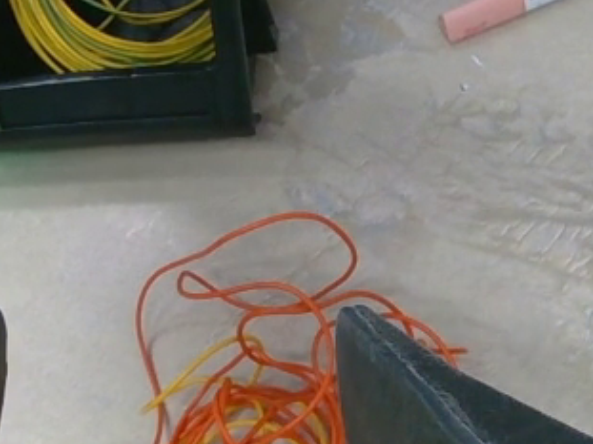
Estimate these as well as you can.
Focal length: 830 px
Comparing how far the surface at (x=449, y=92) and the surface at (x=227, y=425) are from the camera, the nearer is the surface at (x=227, y=425).
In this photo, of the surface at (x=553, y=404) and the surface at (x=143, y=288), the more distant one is the surface at (x=143, y=288).
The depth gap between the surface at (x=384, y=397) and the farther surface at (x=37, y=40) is 212 mm.
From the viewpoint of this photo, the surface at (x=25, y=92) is 315 mm away.
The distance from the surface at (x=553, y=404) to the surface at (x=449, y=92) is 123 mm.
